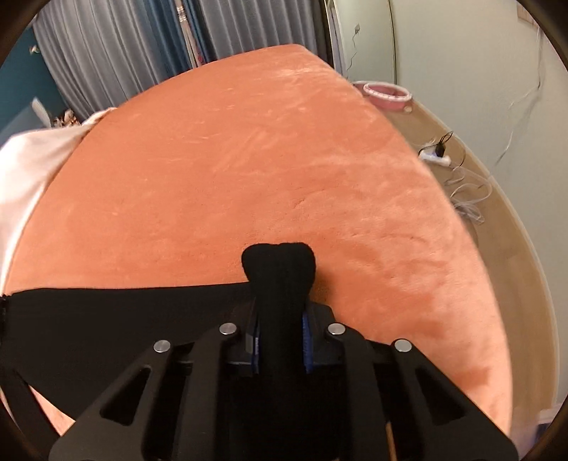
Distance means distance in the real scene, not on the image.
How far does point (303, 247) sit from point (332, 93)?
0.298 metres

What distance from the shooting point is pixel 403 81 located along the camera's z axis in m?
1.177

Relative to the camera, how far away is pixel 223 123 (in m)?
0.284

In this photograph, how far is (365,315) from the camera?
0.373 feet

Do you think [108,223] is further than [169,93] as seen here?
No

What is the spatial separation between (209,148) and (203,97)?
0.269 metres

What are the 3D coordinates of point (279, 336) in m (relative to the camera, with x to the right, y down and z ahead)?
(-0.002, 0.049, 0.092)

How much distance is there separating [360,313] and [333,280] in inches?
1.04

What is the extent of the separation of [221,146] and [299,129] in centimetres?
9.5

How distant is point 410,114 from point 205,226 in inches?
58.44

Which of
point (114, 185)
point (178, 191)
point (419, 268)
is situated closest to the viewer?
point (419, 268)

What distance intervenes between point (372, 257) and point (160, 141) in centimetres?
35.9

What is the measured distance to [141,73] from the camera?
1120 millimetres

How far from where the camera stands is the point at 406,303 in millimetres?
112

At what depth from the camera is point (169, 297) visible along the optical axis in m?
0.130

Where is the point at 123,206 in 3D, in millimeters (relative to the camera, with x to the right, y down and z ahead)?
(-201, -31, 220)

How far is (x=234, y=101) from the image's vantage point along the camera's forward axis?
33.9 cm

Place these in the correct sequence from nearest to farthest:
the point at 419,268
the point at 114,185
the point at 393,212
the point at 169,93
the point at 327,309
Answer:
the point at 327,309
the point at 419,268
the point at 393,212
the point at 114,185
the point at 169,93

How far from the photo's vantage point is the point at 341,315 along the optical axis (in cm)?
11.6

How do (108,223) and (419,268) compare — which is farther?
(108,223)

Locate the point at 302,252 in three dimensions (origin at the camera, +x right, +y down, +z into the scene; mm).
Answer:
(10, 12, 118)

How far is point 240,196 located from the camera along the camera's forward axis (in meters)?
0.186

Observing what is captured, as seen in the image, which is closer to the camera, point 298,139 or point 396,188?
point 396,188
